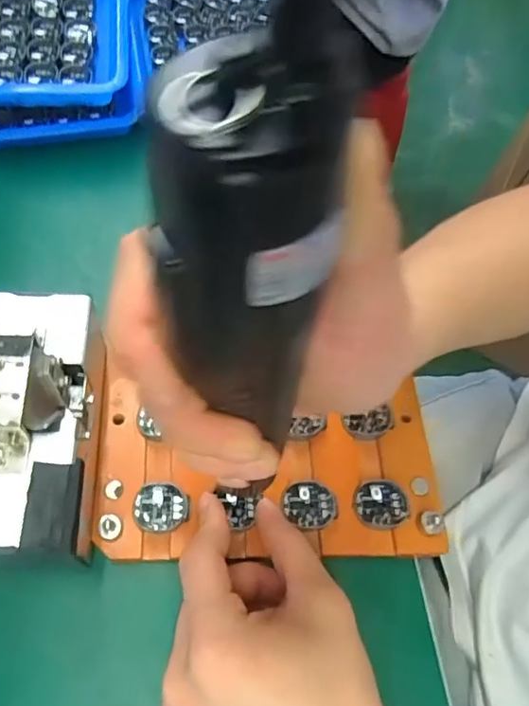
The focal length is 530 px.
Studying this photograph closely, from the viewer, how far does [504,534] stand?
15.18 inches

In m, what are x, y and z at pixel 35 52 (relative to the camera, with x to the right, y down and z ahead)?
(-0.180, -0.235, 0.392)

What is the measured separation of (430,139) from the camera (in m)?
1.54

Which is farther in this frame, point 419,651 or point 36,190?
point 36,190

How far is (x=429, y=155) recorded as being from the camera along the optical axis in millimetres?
1547

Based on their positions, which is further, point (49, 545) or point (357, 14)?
point (357, 14)

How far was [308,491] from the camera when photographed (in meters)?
0.30

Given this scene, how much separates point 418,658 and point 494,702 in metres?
0.12

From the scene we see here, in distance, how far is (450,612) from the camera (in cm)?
39.7

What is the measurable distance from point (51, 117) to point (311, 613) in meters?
0.39

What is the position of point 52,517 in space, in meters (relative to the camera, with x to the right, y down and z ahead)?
(-0.089, 0.068, 0.216)

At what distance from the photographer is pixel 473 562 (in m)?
0.39

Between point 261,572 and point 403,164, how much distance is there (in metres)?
1.45

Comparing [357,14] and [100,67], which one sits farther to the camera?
[357,14]

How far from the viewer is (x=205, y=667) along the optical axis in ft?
0.67

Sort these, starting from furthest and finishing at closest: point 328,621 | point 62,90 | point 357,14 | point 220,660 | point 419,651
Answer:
point 357,14
point 62,90
point 419,651
point 328,621
point 220,660

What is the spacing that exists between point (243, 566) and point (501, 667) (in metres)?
0.21

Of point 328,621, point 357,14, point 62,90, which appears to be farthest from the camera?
point 357,14

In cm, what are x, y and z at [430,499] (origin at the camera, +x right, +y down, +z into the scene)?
(8.9, 8.0, 30.7)

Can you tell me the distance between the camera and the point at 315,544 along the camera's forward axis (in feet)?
0.95

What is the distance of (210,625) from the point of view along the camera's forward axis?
0.21m

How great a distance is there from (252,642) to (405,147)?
1.53 meters

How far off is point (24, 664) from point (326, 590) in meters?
0.15
